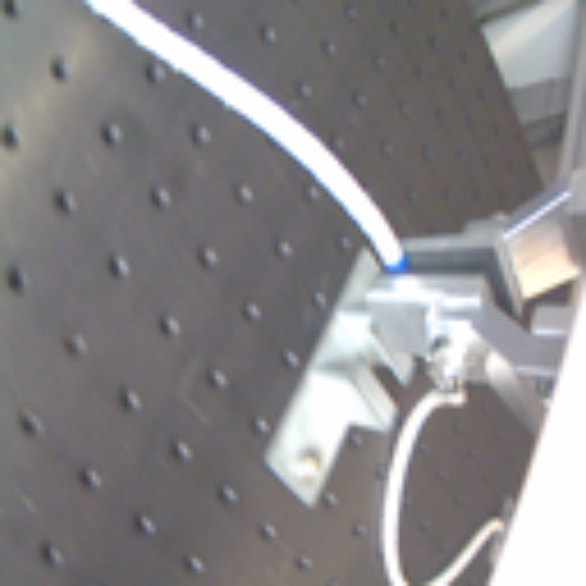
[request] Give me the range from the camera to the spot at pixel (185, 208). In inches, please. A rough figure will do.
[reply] 7in
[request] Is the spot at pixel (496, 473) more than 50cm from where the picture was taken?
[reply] no
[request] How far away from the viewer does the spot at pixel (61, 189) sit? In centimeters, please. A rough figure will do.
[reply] 14cm
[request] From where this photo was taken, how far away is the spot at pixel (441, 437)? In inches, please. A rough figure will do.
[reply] 10in
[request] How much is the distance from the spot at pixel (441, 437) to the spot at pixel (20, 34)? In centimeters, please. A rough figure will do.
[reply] 25cm
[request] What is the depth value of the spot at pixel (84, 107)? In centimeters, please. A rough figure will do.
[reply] 15cm
